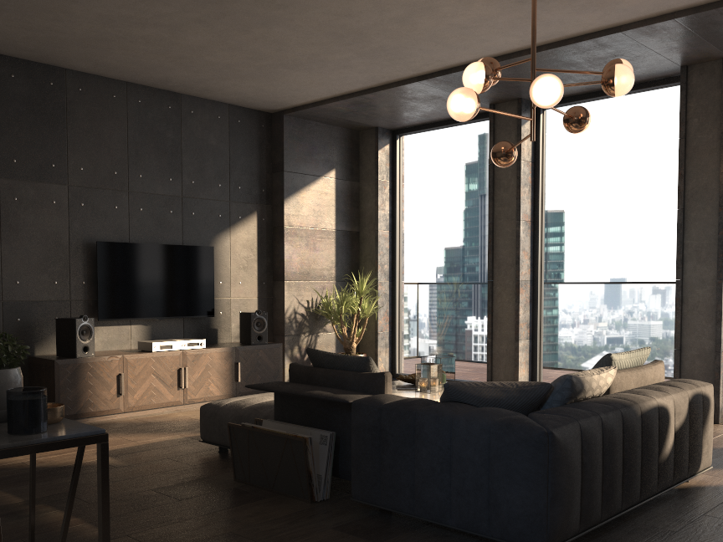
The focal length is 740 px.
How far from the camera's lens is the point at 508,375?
296 inches

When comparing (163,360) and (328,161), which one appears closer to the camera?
(163,360)

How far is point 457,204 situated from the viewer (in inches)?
329

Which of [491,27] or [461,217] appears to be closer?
[491,27]

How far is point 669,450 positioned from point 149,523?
2.66m

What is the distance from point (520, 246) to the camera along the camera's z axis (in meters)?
7.44

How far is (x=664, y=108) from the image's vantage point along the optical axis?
268 inches

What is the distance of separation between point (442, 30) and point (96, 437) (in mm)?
4722

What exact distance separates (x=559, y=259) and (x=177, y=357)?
385 cm

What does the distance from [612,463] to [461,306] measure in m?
5.00

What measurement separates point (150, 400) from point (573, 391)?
4.24 metres

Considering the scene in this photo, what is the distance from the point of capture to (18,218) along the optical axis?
6253mm

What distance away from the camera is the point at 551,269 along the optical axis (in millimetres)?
7525

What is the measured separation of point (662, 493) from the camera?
378 cm

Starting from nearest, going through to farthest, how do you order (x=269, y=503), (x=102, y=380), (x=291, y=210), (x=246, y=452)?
(x=269, y=503)
(x=246, y=452)
(x=102, y=380)
(x=291, y=210)

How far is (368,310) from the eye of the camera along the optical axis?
26.9ft

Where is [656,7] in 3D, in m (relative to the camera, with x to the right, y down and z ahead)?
(2.02, -1.80, 5.23)

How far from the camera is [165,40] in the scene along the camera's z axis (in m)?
5.88

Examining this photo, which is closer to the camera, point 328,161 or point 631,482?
point 631,482

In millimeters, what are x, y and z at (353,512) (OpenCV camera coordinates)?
(-40, 1226, 3676)

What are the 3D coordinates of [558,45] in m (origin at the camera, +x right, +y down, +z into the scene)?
(1.53, -1.75, 5.91)

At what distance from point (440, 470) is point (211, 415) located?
2172 mm

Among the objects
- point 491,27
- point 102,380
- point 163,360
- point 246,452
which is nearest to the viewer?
point 246,452
